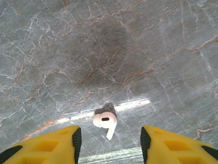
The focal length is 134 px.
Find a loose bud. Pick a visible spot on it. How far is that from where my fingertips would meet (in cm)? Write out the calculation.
Where the fingertips would meet: pixel (110, 131), depth ≈ 9.3 cm
Loose bud: pixel (105, 122), depth ≈ 12.5 cm
Ahead = object depth - fingertip depth = 12.5 - 9.3 = 3.2 cm
Right of the fingertips ≈ -0.5 cm
Down from the fingertips ≈ 0.4 cm
Distance = sqrt(ahead^2 + right^2 + down^2) = sqrt(3.2^2 + (-0.5)^2 + 0.4^2) = 3.3 cm
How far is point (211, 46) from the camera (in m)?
0.12
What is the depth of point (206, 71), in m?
0.12
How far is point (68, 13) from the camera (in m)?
0.11
